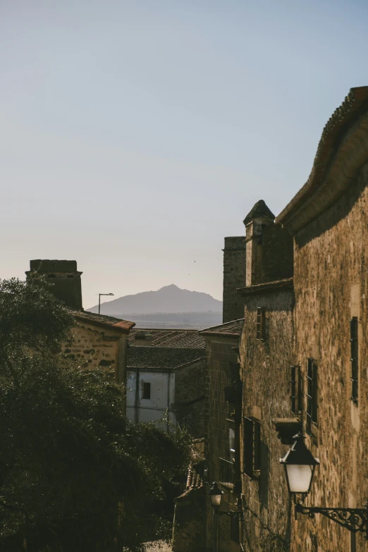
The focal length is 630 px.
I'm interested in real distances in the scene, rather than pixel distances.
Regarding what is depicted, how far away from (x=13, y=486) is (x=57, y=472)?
4.49ft

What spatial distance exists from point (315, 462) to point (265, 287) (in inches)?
251

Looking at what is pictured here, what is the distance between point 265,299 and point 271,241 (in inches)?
109

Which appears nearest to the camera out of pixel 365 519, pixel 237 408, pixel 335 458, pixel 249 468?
pixel 365 519

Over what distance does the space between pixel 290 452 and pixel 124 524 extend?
25.0 feet

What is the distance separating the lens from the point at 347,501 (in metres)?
6.71

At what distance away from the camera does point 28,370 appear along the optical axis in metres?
12.7

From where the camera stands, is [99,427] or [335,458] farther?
[99,427]

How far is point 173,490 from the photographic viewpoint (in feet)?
103

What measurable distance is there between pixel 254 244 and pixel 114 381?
516 centimetres

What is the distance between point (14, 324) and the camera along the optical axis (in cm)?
1272

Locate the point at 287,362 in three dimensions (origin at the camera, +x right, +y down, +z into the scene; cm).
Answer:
(178, 148, 1084)

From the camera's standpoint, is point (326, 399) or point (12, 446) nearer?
point (326, 399)

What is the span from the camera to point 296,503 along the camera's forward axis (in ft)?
22.0

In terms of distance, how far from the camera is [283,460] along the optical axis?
6.35 metres

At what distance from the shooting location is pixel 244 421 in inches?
551

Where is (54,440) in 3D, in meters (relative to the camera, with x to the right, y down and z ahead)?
(-2.32, 2.96, 11.28)

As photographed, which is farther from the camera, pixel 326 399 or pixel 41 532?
pixel 41 532

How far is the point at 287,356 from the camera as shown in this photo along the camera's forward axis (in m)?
10.9

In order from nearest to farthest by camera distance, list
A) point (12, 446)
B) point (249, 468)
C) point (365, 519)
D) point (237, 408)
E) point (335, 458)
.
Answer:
1. point (365, 519)
2. point (335, 458)
3. point (12, 446)
4. point (249, 468)
5. point (237, 408)

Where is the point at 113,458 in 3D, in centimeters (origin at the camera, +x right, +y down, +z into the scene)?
(-139, 357, 1231)

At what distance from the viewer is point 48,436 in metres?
11.4

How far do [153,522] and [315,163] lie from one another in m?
9.48
